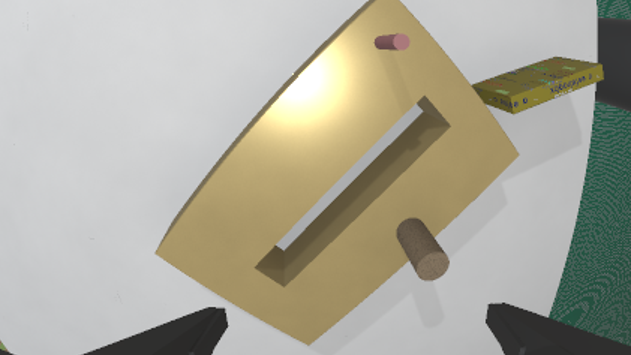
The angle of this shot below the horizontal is 69 deg.
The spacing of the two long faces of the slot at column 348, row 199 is 0.9 inches.
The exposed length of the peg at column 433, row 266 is 1.4 inches.
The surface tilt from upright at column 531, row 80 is 1 deg.
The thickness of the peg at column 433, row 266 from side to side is 0.7 inches.
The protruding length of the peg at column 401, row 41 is 1.2 inches.
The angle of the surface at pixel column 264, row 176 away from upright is 90 deg.
